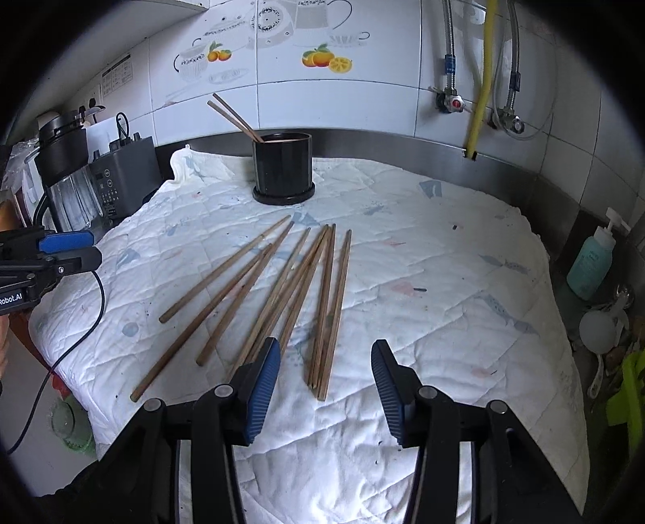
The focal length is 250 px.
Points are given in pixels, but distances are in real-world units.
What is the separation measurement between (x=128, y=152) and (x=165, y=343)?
45.4 cm

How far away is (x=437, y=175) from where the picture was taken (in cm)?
43.0

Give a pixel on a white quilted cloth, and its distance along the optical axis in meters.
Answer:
(423,282), 0.255 meters

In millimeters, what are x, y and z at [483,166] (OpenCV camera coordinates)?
(327, -230, 390)

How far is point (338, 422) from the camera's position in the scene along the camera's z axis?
149 millimetres

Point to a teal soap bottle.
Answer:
(591,266)

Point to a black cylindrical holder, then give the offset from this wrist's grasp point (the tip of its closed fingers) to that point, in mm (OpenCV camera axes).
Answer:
[283, 168], offset (-64, -210, 232)

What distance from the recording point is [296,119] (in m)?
0.436

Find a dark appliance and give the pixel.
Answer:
(121, 177)

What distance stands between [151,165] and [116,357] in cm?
48.8

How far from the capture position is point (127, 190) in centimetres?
38.3

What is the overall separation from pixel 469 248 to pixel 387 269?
0.470 ft

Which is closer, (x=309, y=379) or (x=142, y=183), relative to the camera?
(x=309, y=379)

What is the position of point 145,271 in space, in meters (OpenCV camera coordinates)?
(-0.237, -0.010, 0.267)

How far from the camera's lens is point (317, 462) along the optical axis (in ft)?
0.417

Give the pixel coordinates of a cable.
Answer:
(75, 345)

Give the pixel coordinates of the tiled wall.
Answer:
[475, 77]

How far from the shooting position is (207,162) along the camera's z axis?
48.7cm

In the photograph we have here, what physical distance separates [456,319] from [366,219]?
0.205 meters

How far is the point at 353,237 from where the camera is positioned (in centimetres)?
32.3

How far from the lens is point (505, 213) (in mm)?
375

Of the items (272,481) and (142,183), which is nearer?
(272,481)

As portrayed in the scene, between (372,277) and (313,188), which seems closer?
(372,277)
